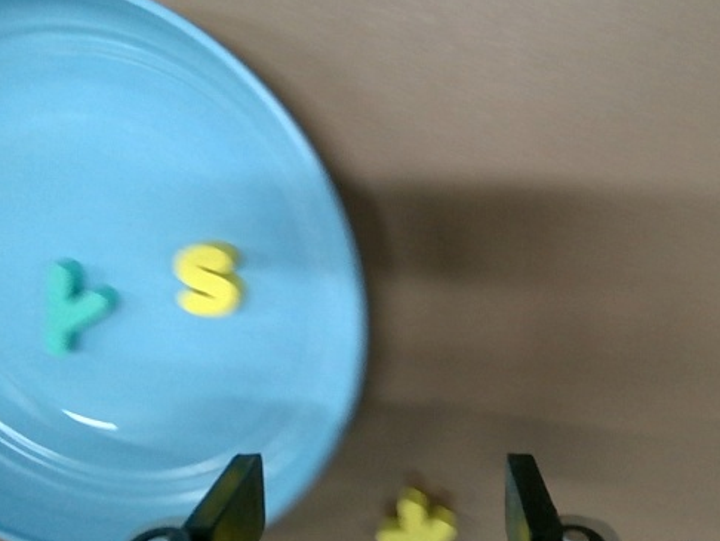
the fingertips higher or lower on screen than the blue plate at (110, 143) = lower
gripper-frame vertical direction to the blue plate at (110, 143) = up
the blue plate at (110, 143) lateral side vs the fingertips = left
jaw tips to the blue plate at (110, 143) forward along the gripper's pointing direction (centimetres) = 3.1
